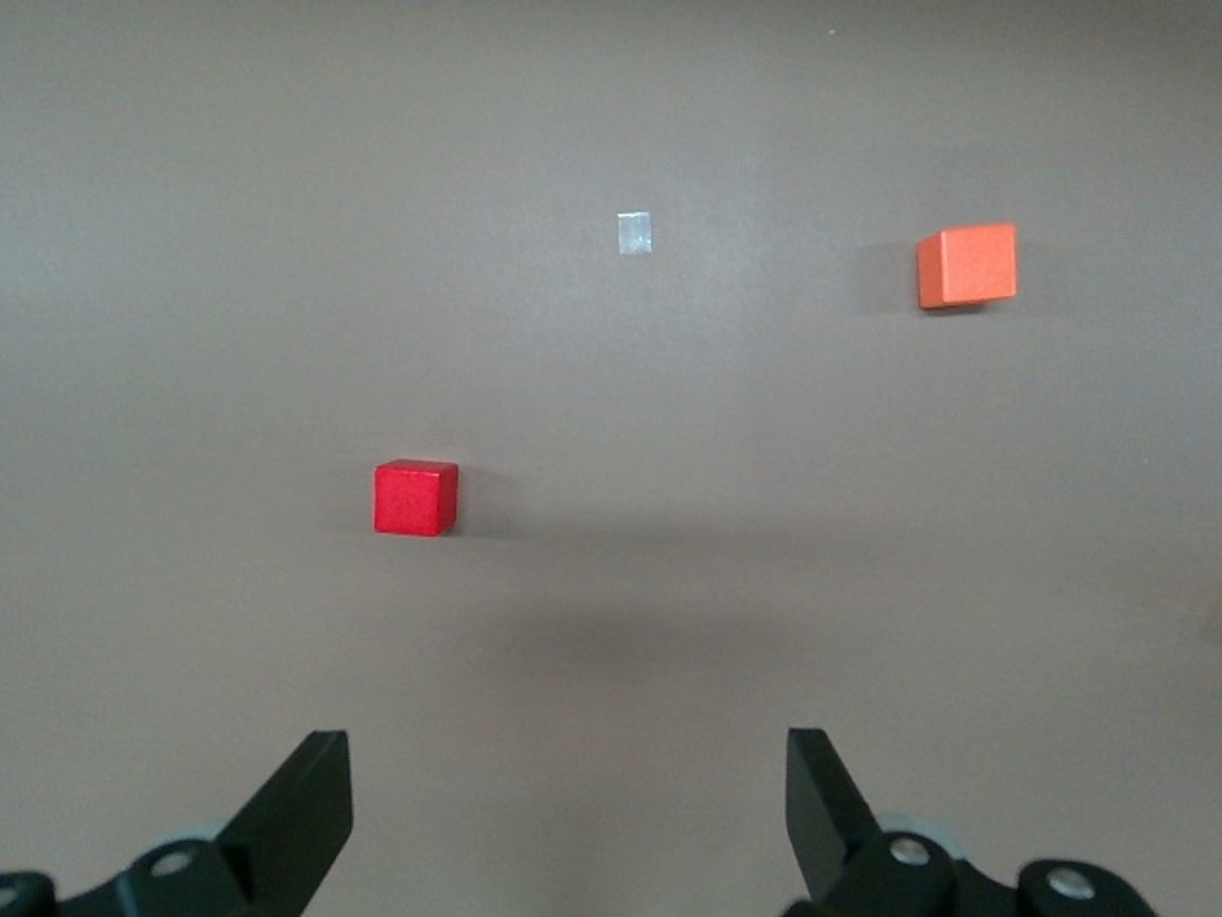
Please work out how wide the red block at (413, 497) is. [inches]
Approximately 2.5 inches.
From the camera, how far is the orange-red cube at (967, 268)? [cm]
Approximately 50.1 centimetres.
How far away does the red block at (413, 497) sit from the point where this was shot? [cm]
Approximately 53.3 centimetres.
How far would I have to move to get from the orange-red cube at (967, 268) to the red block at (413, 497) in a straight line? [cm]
Approximately 41.7 centimetres.
